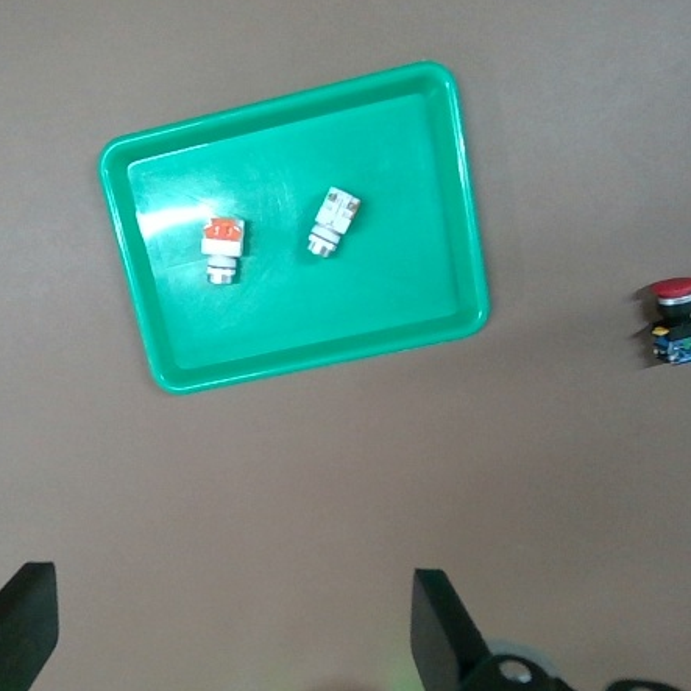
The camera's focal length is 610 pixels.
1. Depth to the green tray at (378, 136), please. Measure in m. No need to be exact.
Somewhere near 0.57 meters.
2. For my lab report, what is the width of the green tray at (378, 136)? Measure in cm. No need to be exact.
Around 34 centimeters across.
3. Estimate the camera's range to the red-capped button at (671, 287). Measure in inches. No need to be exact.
About 22 inches.
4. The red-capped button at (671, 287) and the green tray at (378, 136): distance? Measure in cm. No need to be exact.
About 31 centimeters, straight-line.
